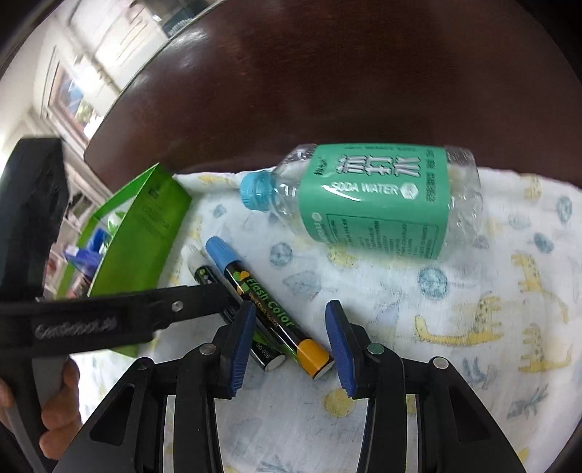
What's the as-the-crow-flies distance from the surface at 351,307 to the surface at 250,199? Answer in inches. Reply in plain English.
Estimated: 4.0 inches.
Which is the more faraway one, the surface at 351,307 or the surface at 250,199? Reply in plain English.
The surface at 250,199, it's more distant.
Now determine: the surface at 170,126 or the surface at 395,142, which is farther from the camera? Reply in plain English.
That would be the surface at 170,126.
Estimate how far the surface at 403,111 lies from the surface at 395,142 in the physical scene. Answer in inches. Reply in plain English.
1.0 inches or so.
From where this photo was taken, how far away is the surface at 403,111? Answer in inches. Reply in plain English.
It's 4.3 inches away.
how far away is the surface at 170,126 from the surface at 254,269
Answer in inches. Reply in plain English.
6.8 inches or so.
How far does the surface at 254,269 lie from the point of view of this shot? Answer in inches. Reply in plain English.
I'd estimate 6.7 inches.
Say the depth of the surface at 148,345. Answer in inches. Reply in plain English.
Approximately 6.8 inches.
